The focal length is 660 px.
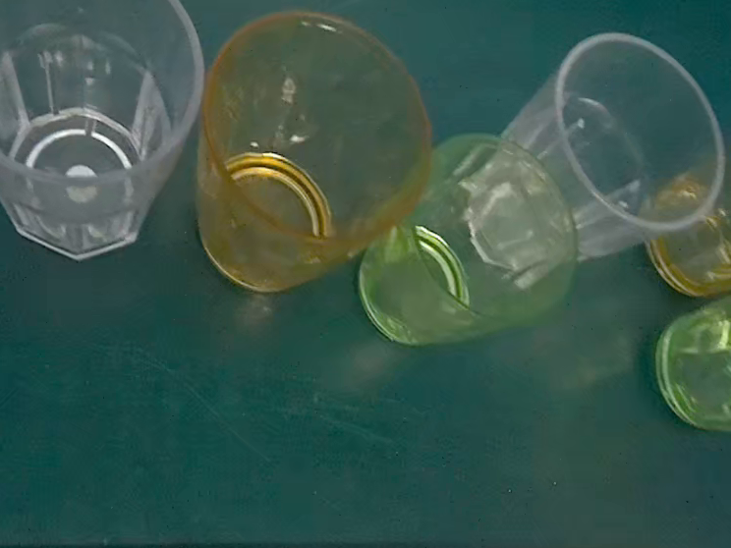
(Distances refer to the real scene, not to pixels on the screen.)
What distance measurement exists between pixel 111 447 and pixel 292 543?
8.4 centimetres

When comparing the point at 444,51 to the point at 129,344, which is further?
the point at 444,51

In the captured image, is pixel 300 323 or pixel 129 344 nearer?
pixel 129 344

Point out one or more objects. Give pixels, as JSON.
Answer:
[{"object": "clear faceted tumbler", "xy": [73, 104]}]

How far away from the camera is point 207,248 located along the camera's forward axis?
0.944 ft

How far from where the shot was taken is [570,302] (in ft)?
1.190

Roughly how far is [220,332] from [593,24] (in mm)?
298

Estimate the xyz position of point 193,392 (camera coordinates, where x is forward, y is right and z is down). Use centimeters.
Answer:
(27.4, -7.5, 4.8)

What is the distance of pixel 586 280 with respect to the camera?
1.218 ft

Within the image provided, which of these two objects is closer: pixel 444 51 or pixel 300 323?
pixel 300 323

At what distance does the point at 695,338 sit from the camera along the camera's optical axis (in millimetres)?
349

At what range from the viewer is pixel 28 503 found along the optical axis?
23.8 cm

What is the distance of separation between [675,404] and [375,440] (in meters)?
0.166

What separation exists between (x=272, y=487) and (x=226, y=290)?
0.273 ft

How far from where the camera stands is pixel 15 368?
0.250 m

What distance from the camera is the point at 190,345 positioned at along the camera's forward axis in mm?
279

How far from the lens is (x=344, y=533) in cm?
28.2

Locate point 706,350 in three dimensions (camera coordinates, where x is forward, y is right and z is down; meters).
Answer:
(0.341, 0.164, 0.037)
